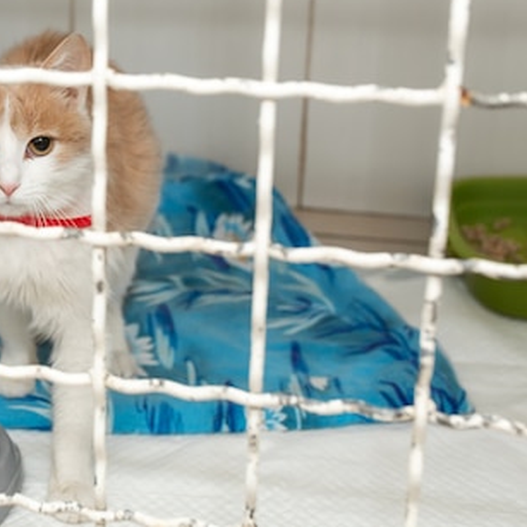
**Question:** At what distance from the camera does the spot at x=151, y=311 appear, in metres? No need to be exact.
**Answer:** 1.45m.

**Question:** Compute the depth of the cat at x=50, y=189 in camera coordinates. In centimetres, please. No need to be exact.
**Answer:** 120cm.

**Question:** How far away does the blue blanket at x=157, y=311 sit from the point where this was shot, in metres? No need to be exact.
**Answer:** 1.45m.

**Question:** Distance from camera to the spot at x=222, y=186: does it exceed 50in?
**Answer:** Yep.

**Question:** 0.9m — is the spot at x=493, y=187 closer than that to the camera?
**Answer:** Nope.

